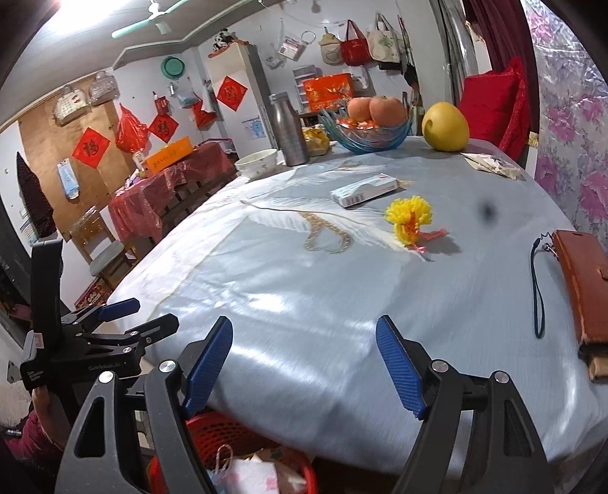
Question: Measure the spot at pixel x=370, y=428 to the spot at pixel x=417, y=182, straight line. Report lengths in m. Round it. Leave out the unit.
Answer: 0.39

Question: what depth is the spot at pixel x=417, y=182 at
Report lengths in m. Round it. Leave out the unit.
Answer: 0.37

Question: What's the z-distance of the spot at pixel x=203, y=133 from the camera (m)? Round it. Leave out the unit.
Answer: 2.75

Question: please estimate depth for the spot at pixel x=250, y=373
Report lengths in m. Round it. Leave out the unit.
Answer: 0.18

